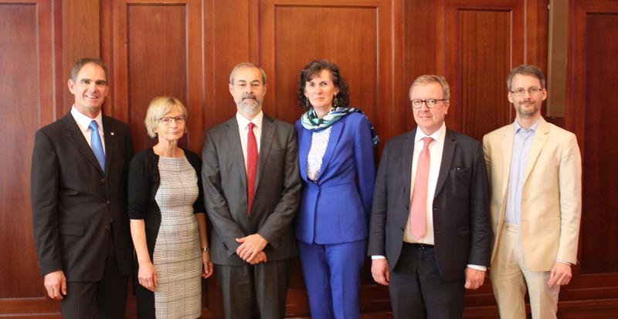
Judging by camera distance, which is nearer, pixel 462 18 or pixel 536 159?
pixel 536 159

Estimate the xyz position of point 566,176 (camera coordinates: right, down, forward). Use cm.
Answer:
(135, 9, 242)

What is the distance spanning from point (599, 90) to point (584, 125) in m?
0.28

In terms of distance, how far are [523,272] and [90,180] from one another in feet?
7.84

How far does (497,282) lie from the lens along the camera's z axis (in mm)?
2561

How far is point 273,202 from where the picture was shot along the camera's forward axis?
8.59 ft

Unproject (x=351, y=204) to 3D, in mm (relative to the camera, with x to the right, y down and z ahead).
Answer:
(237, 250, 2594)

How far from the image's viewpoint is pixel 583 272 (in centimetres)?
337

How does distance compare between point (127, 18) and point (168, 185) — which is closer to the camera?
point (168, 185)

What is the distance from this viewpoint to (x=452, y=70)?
126 inches

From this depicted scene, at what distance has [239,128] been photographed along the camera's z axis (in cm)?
269

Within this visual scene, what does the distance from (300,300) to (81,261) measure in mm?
1437

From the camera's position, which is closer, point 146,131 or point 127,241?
point 127,241

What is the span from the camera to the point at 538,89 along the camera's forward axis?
8.29ft

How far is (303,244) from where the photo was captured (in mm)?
2705

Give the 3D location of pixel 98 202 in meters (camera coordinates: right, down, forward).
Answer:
(-1.13, 0.23, 2.48)

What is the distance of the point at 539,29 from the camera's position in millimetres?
3254

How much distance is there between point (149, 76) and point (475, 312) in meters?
2.78

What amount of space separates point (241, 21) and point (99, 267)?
1733mm

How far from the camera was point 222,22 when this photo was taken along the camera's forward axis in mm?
3037

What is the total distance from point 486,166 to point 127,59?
7.63ft
